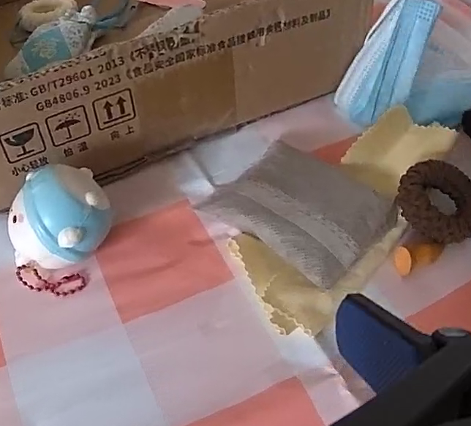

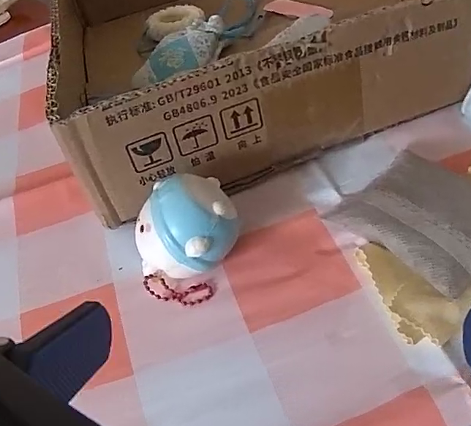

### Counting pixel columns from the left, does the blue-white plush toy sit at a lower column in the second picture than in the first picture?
no

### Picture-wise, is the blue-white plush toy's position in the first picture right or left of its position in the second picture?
left

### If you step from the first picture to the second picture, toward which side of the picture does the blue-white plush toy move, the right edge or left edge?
right edge

